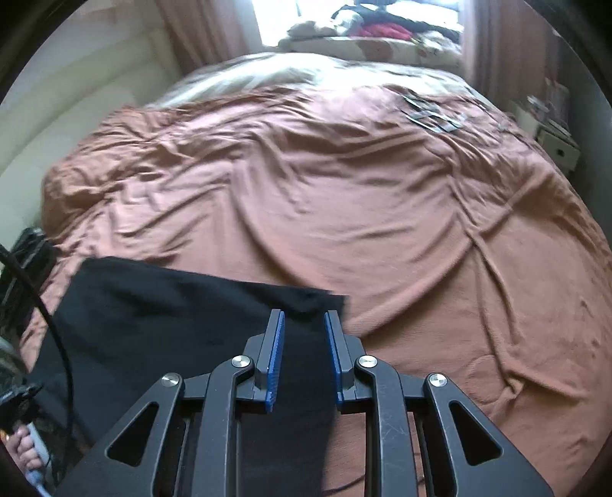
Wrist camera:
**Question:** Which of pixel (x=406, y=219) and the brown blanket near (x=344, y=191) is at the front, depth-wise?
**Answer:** pixel (x=406, y=219)

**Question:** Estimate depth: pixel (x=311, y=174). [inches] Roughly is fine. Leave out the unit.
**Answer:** 16

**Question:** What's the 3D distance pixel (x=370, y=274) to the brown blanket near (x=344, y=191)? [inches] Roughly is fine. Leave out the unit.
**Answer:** 7

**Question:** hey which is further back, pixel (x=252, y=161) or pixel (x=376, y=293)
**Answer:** pixel (x=252, y=161)

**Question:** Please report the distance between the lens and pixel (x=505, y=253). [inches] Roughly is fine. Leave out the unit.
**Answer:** 10

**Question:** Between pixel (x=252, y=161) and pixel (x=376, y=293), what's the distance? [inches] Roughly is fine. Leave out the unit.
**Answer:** 14

